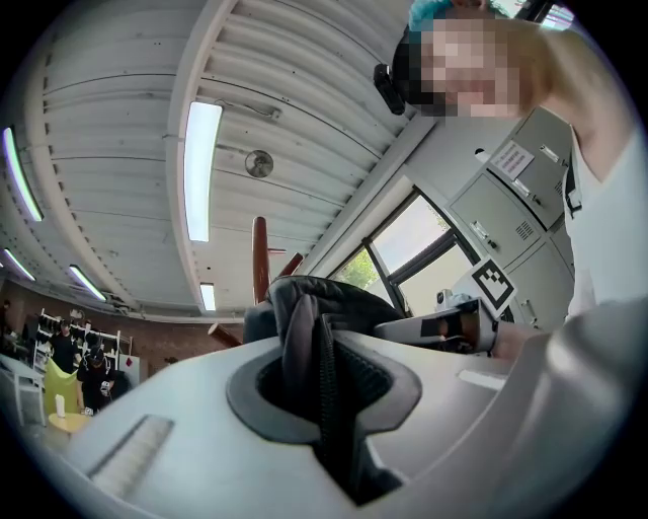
the point at (373, 202) distance from viewpoint (m): 1.80
the point at (192, 344) ↔ the point at (282, 174) distance (m): 4.17
viewer distance to the point at (192, 344) (m): 2.72
nearest pick (the point at (375, 368), the point at (337, 256)): point at (375, 368)
